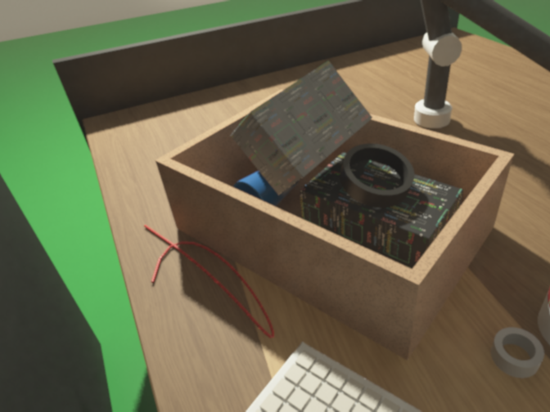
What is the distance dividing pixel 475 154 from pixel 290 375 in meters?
0.354

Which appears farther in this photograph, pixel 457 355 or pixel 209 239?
pixel 209 239

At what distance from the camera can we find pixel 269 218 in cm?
49.0

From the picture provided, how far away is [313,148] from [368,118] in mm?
111

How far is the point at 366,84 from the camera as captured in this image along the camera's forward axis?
1.018 m

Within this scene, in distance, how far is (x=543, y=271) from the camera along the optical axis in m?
0.533

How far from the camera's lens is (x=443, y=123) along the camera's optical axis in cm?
82.3

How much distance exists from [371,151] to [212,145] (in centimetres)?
22.9

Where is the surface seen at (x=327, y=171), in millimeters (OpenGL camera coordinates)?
(75, 49, -618)

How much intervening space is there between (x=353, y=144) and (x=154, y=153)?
39.1 cm

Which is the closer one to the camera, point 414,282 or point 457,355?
point 414,282

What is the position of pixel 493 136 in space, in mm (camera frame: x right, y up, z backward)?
(404, 130, -792)

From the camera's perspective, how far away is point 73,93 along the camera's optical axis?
96.6cm

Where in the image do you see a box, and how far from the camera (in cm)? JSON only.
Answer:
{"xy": [380, 226], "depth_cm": 53.0}

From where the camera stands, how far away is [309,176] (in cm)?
73.8

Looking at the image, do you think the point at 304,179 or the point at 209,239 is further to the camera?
the point at 304,179

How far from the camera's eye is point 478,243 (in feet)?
1.809

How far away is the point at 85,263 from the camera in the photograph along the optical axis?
1703 millimetres
